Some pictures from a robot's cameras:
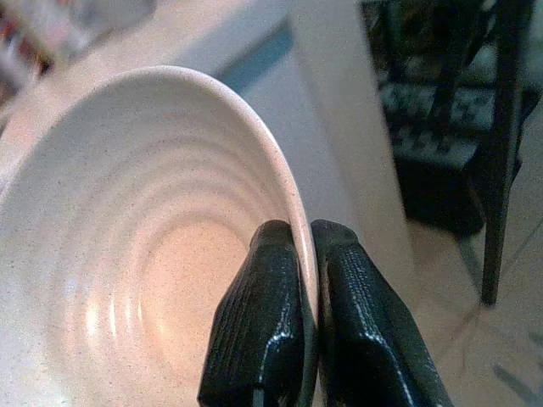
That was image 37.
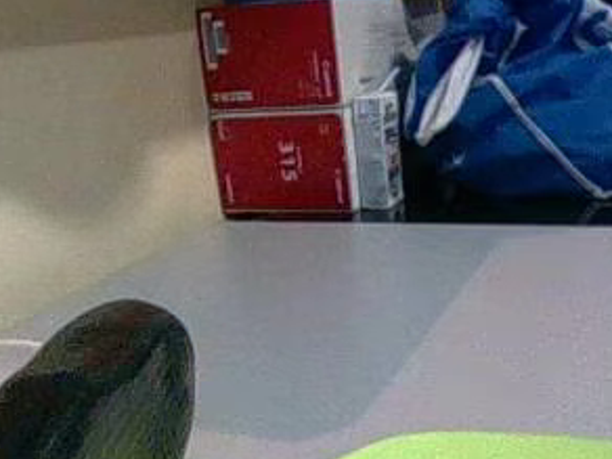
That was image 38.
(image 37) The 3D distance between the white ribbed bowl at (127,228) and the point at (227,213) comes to 2 inches.
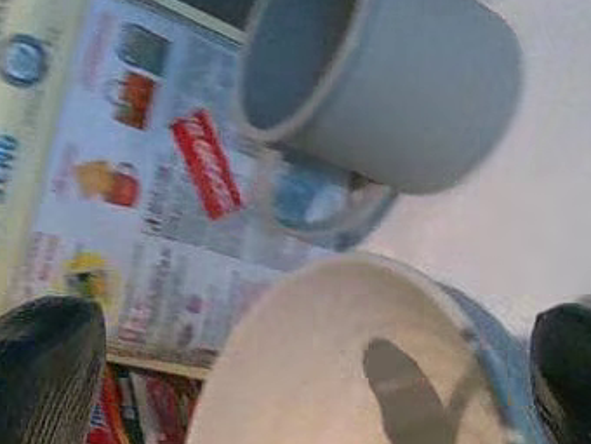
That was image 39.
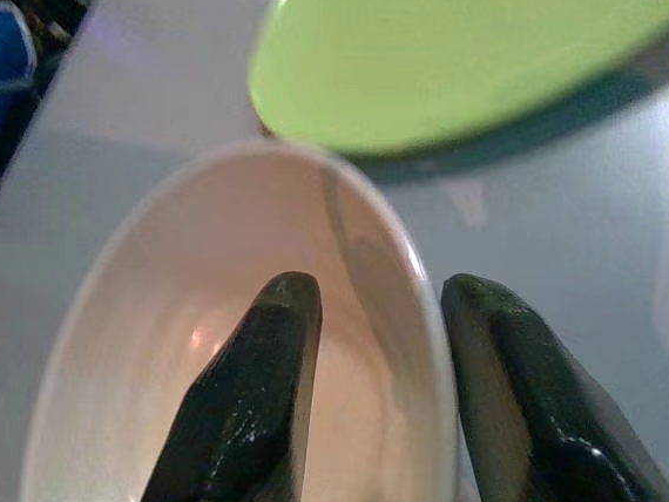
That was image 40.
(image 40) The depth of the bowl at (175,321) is 7 inches.
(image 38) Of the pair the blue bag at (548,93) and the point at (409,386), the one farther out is the blue bag at (548,93).
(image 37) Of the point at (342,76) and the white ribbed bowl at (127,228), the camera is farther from the point at (342,76).
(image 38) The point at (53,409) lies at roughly 3 inches from the camera.
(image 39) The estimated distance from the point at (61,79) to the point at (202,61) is 2 inches.
